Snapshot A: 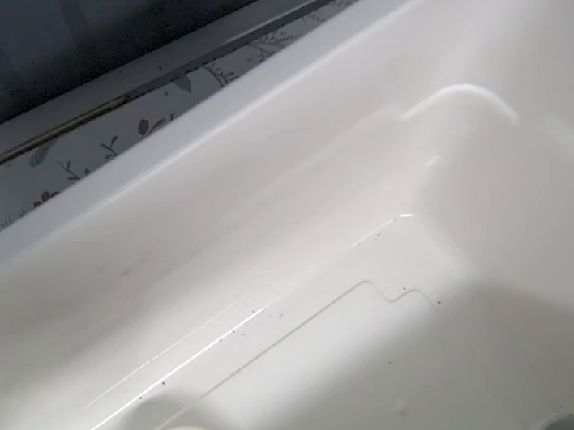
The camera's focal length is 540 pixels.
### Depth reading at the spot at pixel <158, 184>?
0.175 m

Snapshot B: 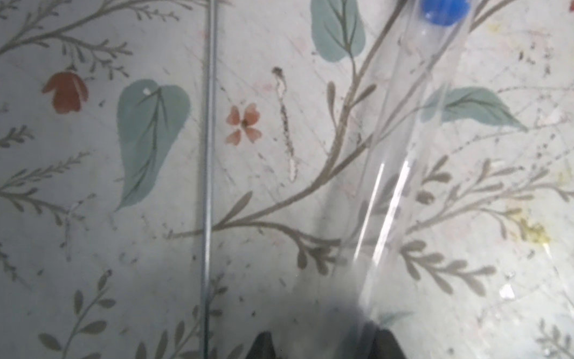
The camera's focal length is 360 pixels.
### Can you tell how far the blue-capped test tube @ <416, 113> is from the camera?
0.094 m

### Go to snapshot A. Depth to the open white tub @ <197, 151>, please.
0.176 m

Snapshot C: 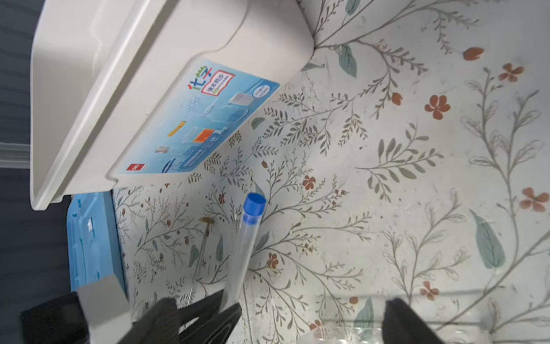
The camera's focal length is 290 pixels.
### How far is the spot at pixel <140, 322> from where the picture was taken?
0.081 m

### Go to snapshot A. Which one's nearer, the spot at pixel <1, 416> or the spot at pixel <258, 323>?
The spot at pixel <1, 416>

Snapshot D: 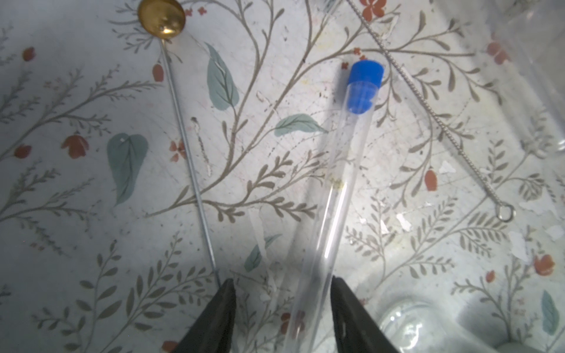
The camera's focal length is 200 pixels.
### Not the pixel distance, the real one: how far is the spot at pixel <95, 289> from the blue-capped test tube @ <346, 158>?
0.141 m

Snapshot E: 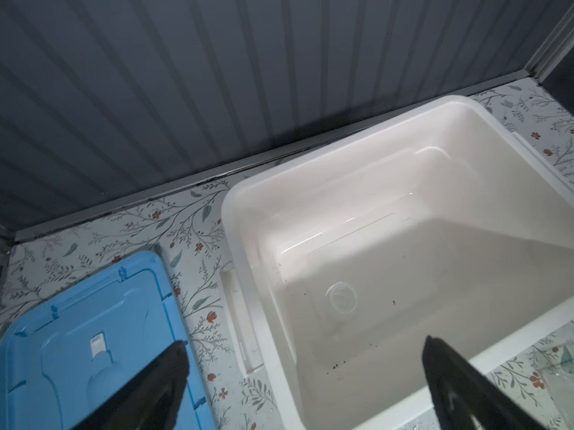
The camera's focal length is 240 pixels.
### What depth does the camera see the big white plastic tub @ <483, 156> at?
0.276 m

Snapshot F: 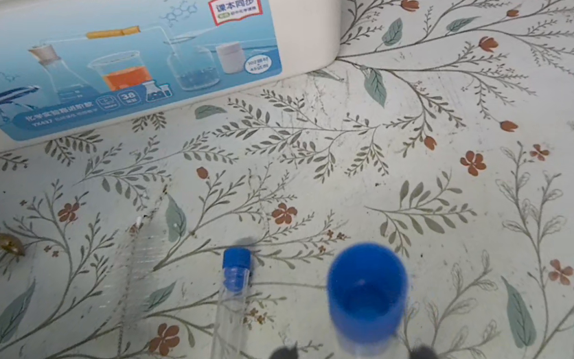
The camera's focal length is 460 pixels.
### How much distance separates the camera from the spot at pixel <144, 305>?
0.288 m

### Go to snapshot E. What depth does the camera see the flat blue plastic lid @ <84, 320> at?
0.401 m

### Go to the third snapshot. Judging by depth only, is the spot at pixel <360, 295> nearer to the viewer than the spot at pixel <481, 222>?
No

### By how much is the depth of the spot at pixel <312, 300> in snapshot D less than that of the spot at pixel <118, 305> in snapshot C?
0.060 m

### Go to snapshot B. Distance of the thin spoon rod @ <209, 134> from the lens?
0.101 m

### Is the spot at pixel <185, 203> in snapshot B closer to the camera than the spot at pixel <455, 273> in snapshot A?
Yes

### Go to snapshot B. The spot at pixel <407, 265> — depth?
0.098 m

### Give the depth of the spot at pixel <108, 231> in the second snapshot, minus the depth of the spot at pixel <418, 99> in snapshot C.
-0.112 m

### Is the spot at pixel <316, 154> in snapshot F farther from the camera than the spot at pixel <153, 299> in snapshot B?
Yes

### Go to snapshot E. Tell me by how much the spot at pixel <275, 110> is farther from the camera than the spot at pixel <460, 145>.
0.154 m

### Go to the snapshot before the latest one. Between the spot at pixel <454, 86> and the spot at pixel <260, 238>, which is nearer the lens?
The spot at pixel <260, 238>

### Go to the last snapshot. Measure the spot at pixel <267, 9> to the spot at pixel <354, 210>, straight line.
0.129 m

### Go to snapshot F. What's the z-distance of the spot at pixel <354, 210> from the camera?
0.293 m

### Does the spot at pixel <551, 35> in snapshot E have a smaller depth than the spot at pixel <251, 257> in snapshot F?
No

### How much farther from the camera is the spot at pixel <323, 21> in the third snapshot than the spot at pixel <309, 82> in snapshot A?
0.090 m

